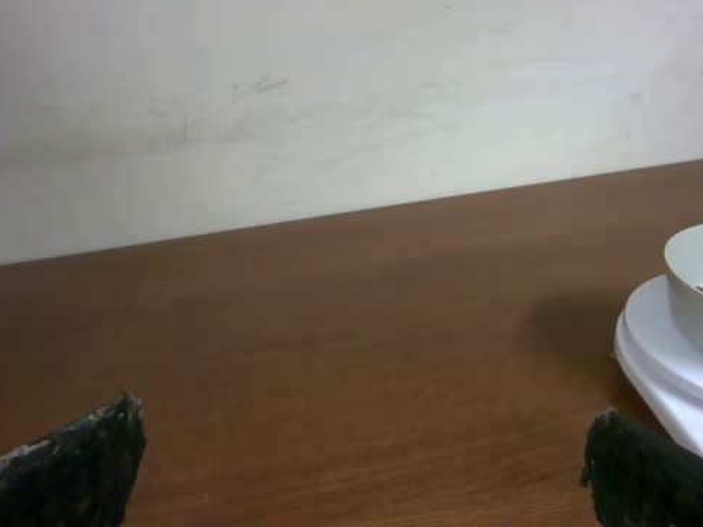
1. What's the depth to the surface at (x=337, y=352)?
about 38.6 cm
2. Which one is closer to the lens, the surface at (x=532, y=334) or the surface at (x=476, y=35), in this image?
the surface at (x=532, y=334)
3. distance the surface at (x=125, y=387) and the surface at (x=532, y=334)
about 32.7 cm
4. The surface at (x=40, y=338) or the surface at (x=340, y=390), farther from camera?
the surface at (x=40, y=338)
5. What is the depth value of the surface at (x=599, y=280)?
about 42.0 cm
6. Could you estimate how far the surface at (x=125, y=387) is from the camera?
about 38.6 cm
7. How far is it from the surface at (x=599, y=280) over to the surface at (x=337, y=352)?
about 24.5 cm
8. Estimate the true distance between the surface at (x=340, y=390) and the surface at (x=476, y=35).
about 43.2 cm
